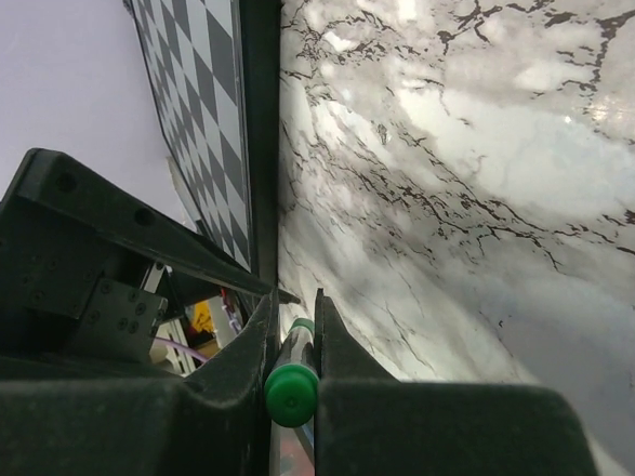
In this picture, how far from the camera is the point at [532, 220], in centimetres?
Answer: The point at [532, 220] sits about 10.3cm away.
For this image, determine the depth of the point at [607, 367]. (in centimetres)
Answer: Its depth is about 9.7cm.
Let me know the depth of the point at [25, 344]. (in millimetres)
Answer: The depth is 183mm.
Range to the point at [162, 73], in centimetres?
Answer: That's 38.8cm.
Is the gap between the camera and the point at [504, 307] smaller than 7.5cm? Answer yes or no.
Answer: no
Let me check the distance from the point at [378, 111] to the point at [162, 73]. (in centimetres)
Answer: The distance is about 31.0cm.
